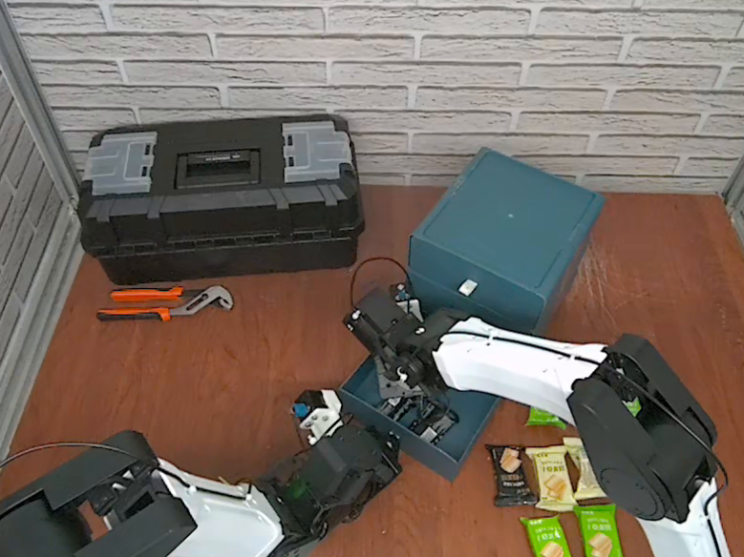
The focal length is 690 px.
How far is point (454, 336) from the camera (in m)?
0.709
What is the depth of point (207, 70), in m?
1.081
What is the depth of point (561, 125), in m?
1.162
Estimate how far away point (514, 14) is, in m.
1.007
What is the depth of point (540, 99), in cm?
112.8
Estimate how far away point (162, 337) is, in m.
1.045
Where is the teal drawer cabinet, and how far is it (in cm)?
(505, 237), 87.8 cm
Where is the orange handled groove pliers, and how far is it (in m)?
(177, 299), 1.073 m
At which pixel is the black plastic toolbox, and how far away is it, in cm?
(204, 198), 98.7 cm
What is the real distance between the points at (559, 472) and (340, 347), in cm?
35.2
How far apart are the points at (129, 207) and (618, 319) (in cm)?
75.0
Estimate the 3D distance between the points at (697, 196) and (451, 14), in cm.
58.2
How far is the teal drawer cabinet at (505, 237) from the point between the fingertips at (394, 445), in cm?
30.6
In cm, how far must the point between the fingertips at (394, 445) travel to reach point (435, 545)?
12.9
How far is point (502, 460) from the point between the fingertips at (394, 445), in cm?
14.3
